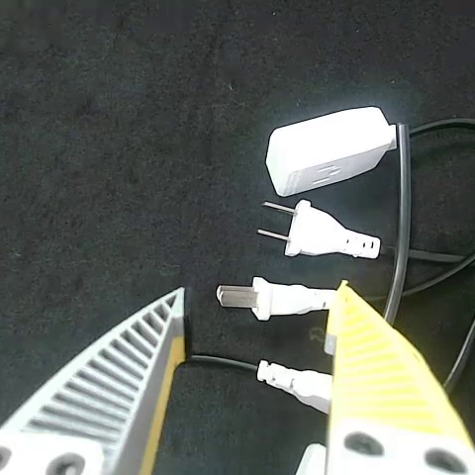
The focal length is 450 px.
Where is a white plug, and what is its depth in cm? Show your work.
Position in the image: (316, 235)
Opposite edges: (318, 254), (319, 210)
Span in the image = √((319 - 318)² + (254 - 210)²) = 44 px
Physical span ≈ 1.9 cm
Depth = focal length · physical span / span in the image = 450 · 1.9 / 44 = 19.4 cm
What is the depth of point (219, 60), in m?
0.231
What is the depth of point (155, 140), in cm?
21.7
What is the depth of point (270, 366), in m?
0.179
